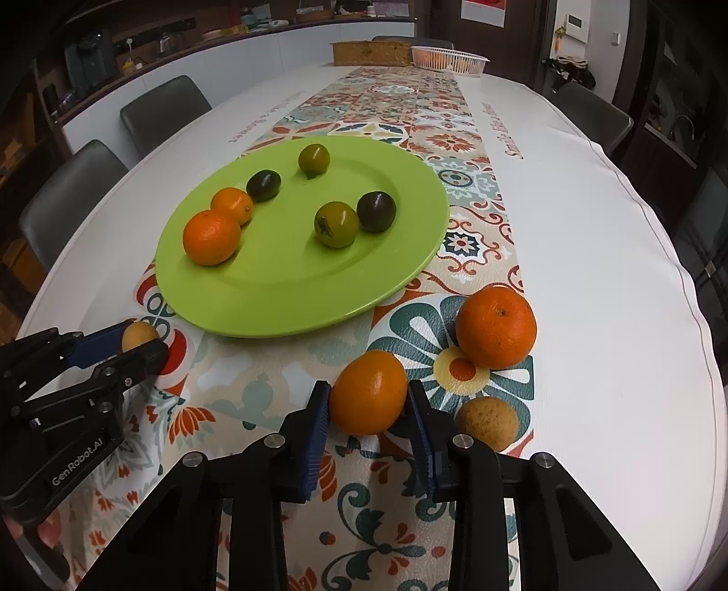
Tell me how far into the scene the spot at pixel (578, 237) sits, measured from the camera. Somewhere near 7.6in.
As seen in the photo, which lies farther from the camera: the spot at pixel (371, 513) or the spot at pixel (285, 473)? The spot at pixel (371, 513), it's more distant.
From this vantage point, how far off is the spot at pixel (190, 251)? Its depth is about 5.8in.
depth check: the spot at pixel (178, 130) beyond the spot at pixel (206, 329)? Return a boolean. true
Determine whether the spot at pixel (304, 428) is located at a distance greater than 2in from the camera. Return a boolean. true
